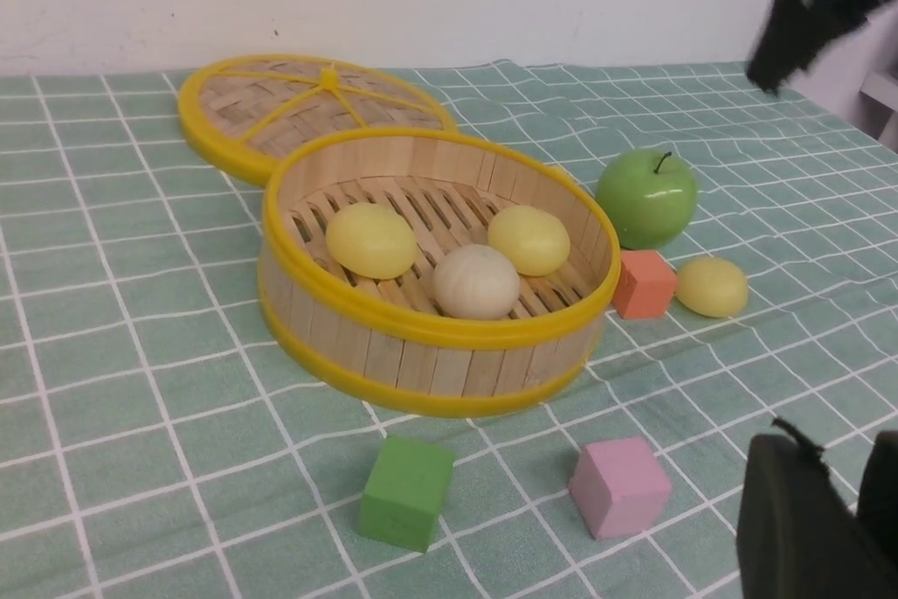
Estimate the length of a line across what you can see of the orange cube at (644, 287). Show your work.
Physical size ≈ 5.0 cm
Endpoints: (639, 318), (652, 250)
Apparent size = sqrt((652 - 639)^2 + (318 - 250)^2) = 69 px
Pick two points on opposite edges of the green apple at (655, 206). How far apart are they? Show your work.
Physical size ≈ 7.8 cm
Endpoints: (626, 152), (673, 238)
Apparent size = sqrt((673 - 626)^2 + (238 - 152)^2) = 98 px
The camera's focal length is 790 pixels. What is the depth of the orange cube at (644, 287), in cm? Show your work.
Depth = focal length * physical size / apparent size = 790 * 5.0 / 69 = 57.2 cm
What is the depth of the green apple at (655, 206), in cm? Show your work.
Depth = focal length * physical size / apparent size = 790 * 7.8 / 98 = 62.9 cm
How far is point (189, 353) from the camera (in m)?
0.423
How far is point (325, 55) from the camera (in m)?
0.772
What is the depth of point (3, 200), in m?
0.489
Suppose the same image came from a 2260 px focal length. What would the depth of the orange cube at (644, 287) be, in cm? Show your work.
Depth = focal length * physical size / apparent size = 2260 * 5.0 / 69 = 163.8 cm
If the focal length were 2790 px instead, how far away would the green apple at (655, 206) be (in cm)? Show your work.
Depth = focal length * physical size / apparent size = 2790 * 7.8 / 98 = 222.1 cm
